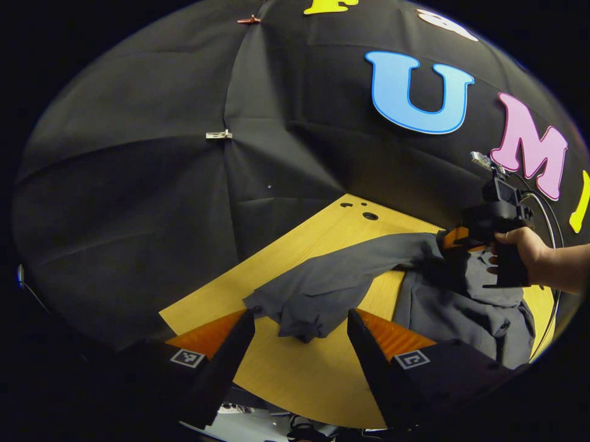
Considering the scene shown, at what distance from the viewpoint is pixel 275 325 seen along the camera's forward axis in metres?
0.25

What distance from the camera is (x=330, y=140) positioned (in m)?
0.64

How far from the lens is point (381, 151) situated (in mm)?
561

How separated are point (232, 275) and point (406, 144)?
0.62 meters

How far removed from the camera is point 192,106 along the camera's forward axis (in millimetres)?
449

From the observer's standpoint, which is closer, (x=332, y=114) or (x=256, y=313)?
(x=256, y=313)

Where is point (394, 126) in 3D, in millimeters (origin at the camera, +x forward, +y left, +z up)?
(478, -300, 331)

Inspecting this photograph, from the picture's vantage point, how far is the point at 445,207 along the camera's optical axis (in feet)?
1.75

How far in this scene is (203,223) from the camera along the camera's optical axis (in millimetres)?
661

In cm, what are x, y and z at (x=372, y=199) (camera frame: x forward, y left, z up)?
(71.4, -29.7, 9.4)

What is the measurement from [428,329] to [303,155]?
713 mm

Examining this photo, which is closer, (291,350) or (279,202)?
(291,350)

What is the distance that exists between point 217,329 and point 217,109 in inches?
26.78

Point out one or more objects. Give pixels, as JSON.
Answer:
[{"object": "shirt", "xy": [463, 307]}]

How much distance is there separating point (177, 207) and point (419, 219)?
0.86 m

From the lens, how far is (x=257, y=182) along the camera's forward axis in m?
0.71

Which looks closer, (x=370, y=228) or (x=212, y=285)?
(x=212, y=285)

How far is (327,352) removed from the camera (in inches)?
8.14
